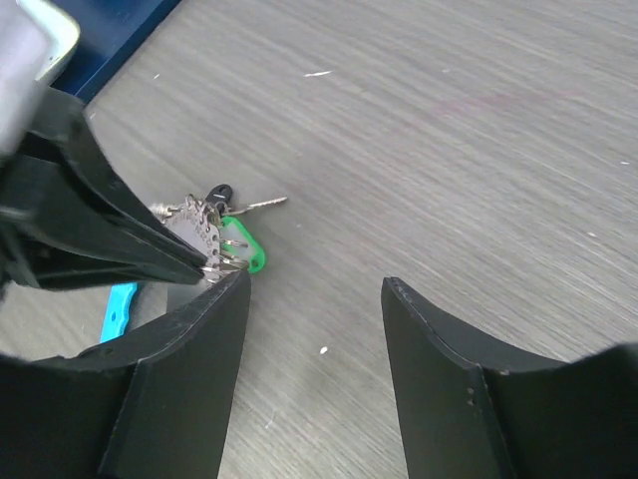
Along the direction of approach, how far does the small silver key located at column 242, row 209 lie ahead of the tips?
13.8 cm.

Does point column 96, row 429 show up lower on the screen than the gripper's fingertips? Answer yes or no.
Yes.

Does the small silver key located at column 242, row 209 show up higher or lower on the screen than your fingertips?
Higher.

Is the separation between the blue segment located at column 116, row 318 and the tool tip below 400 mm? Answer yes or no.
yes

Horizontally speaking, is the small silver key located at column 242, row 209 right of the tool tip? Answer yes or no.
no

